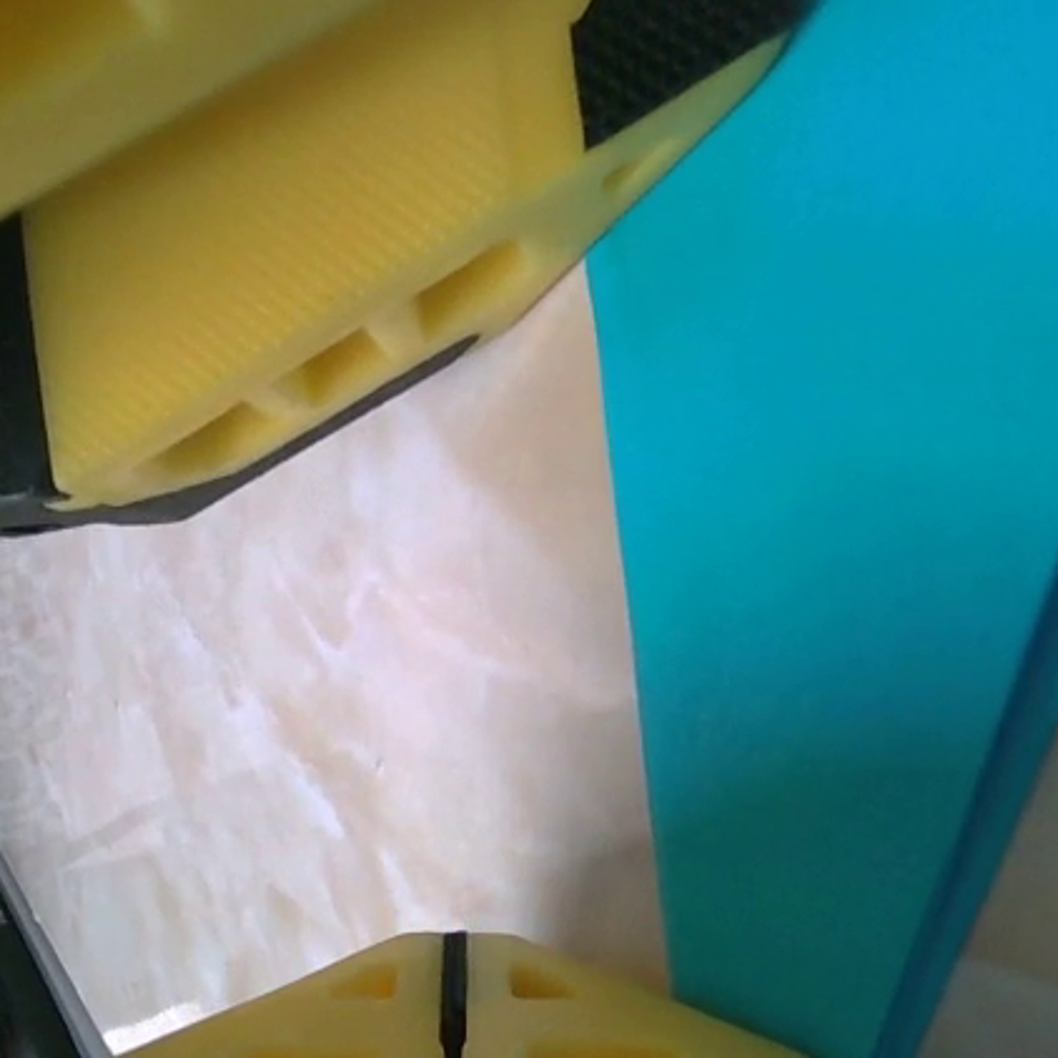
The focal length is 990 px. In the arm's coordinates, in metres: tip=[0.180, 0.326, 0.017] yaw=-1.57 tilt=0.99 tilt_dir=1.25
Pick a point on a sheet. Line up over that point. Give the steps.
Sheet: at (856, 502)
Going straight down, the gripper lands at: (541, 954)
Gap right in the image ≈ 0.032 m
Gap up in the image ≈ 0.046 m
Image right, in the arm's axes = (cos(yaw), sin(yaw)) = (cos(-1.57), sin(-1.57)) = (0.001, -1.000)
Image up, in the arm's axes = (-sin(yaw), cos(yaw)) = (1.000, 0.001)
Move = gap right * image right + gap up * image up = 0.032 * (0.001, -1.000) + 0.046 * (1.000, 0.001) = (0.046, -0.032) m
Goal = tip + move = (0.180, 0.326) + (0.046, -0.032) = (0.226, 0.294) m
Distance to move = sqrt(0.046^2 + (-0.032)^2) = 0.056 m
Lined up before the move (within 0.02 m)? 0.056 >= 0.02, so no
